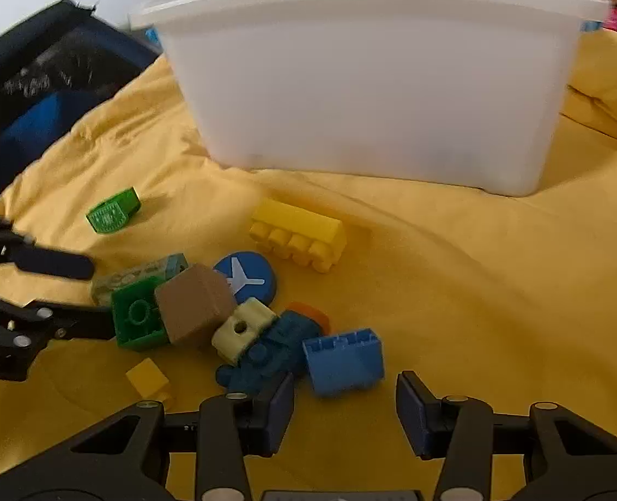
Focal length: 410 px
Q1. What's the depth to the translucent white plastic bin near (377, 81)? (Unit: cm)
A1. About 20.8 cm.

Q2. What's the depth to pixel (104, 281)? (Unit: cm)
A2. About 23.0 cm.

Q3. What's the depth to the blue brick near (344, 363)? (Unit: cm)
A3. About 16.6 cm.

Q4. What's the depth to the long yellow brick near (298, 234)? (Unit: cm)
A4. About 21.5 cm.

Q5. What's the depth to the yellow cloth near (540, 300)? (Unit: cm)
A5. About 18.0 cm.

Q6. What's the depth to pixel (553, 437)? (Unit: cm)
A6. About 6.5 cm.

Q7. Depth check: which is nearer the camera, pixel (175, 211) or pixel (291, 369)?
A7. Pixel (291, 369).

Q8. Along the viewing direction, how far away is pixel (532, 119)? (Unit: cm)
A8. About 19.3 cm.

